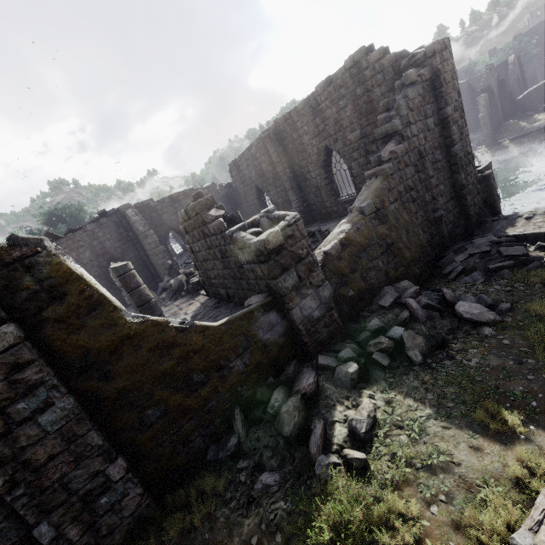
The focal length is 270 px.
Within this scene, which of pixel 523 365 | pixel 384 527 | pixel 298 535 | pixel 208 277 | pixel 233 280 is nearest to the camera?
pixel 384 527

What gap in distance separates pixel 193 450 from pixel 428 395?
489cm

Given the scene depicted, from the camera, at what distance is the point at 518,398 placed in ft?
15.3

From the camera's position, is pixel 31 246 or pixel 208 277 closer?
pixel 31 246

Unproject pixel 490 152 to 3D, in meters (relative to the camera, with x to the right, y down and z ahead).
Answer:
(25.41, -13.97, 31.83)

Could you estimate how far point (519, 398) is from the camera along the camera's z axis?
15.1ft

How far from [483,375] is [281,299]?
4.31 meters

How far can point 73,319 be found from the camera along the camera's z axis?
15.1 ft

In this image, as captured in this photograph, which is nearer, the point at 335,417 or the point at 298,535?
the point at 298,535

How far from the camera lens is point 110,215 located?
22.3 m

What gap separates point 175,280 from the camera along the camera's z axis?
16500mm

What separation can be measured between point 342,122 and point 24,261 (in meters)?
14.3

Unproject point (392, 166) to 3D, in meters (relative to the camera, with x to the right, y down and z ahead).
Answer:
(4.07, -3.58, 9.20)

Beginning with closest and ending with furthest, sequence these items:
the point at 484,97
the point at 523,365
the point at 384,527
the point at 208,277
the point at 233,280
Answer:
1. the point at 384,527
2. the point at 523,365
3. the point at 233,280
4. the point at 208,277
5. the point at 484,97

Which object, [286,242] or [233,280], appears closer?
[286,242]

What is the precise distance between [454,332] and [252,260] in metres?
5.29

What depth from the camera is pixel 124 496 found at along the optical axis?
4.78 m

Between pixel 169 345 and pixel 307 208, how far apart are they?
1556cm

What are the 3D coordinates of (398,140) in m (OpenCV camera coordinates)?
(4.30, -4.51, 9.34)

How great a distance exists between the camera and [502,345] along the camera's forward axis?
5.87m

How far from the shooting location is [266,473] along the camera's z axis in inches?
193

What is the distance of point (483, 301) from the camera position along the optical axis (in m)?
7.24

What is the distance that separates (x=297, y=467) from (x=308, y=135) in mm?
16108
